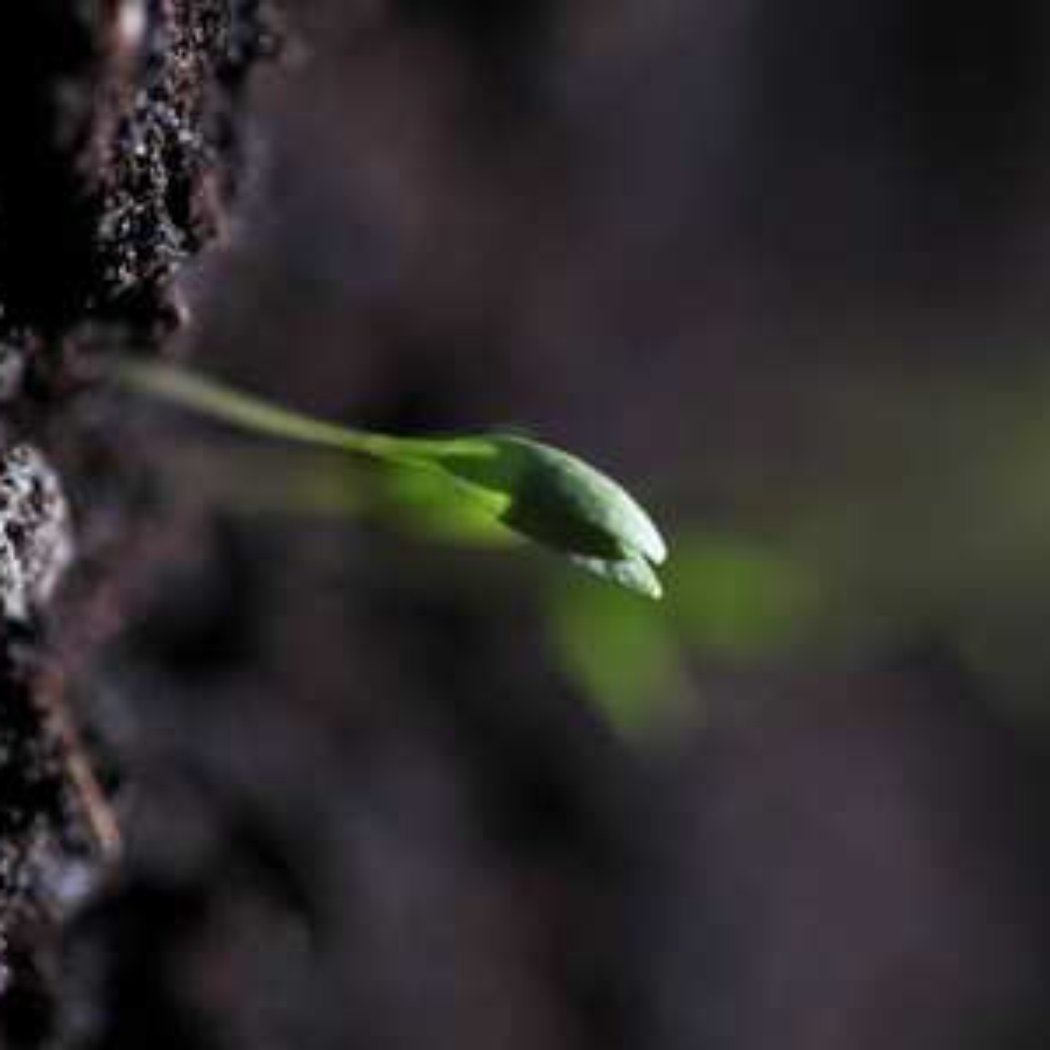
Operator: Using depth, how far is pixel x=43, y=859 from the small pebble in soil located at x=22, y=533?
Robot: The distance is about 0.013 m.
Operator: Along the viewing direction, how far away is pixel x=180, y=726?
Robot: I'd say 0.115 m.
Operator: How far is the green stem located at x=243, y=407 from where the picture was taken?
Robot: Roughly 0.096 m from the viewpoint.
